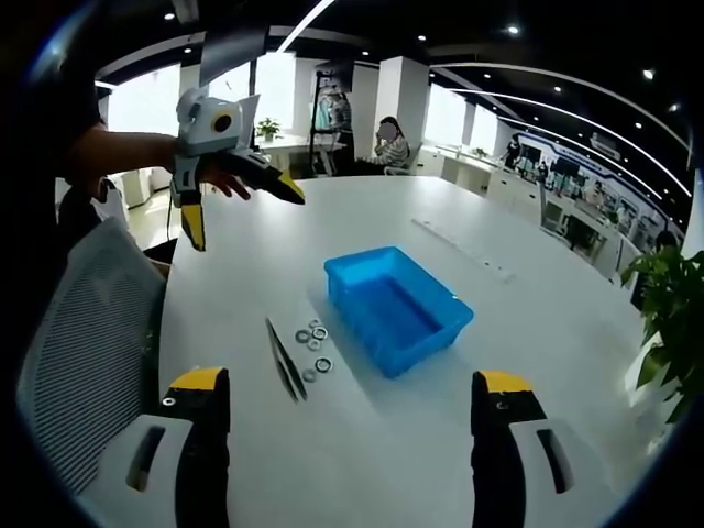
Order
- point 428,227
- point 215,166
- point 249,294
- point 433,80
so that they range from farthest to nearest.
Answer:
point 433,80
point 428,227
point 249,294
point 215,166

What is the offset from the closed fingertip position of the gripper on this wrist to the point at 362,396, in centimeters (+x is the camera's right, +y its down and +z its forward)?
(0.5, 6.7, 8.3)

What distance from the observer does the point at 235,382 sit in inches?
7.90

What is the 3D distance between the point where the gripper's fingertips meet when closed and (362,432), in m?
0.103

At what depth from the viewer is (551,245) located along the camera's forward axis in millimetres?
614

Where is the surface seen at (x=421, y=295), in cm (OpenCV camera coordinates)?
(9.5, 3.7, 31.4)

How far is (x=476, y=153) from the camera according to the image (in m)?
4.327

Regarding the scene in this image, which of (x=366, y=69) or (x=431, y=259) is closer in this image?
(x=431, y=259)

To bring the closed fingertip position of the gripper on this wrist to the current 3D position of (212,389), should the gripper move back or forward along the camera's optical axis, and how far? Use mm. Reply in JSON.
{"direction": "back", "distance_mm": 50}

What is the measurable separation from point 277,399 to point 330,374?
0.205 feet

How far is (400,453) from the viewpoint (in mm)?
158

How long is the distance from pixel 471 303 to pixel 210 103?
456 millimetres

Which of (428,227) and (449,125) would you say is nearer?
(428,227)

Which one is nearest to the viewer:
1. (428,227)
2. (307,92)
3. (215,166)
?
(215,166)

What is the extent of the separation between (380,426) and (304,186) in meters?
0.754

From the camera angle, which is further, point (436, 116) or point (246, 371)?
point (436, 116)

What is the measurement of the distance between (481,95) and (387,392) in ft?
21.270

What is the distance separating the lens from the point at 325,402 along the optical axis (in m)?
0.200

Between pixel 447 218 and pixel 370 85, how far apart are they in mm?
4341

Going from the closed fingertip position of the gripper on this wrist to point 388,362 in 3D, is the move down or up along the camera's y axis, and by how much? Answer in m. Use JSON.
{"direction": "down", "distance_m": 0.029}

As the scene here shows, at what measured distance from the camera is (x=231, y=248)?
40.9cm

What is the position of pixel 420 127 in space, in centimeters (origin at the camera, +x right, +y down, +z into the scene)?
(132.4, -279.7, 383.1)

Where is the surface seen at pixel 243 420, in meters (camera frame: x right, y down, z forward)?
(-0.104, 0.145, 0.168)

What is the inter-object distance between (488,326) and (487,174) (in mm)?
3300

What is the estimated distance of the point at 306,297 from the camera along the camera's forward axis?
32.1cm

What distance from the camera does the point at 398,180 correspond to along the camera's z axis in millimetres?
949

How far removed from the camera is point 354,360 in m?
0.245
